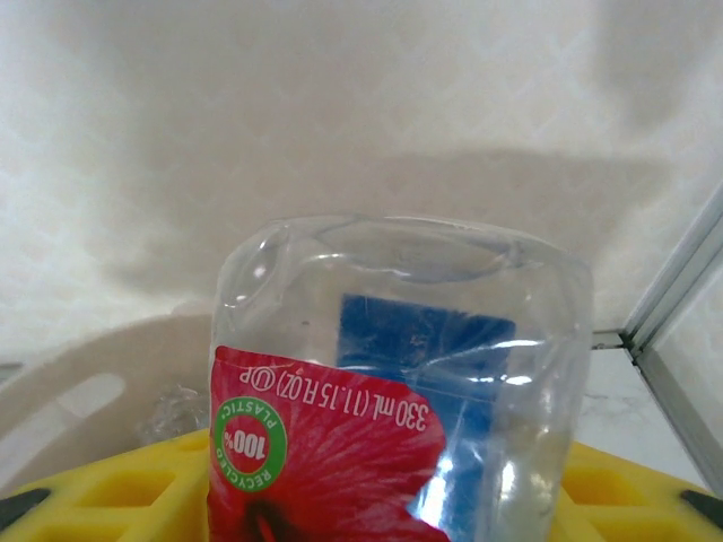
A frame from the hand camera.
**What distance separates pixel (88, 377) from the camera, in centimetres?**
approx. 26.0 cm

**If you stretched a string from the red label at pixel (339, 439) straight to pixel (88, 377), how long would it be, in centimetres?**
approx. 26.2 cm

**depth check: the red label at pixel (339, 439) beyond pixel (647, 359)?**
no

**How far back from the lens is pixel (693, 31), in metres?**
approx. 0.362 m

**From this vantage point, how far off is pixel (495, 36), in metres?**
approx. 0.350 m

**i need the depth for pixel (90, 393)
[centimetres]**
approx. 26.7 cm

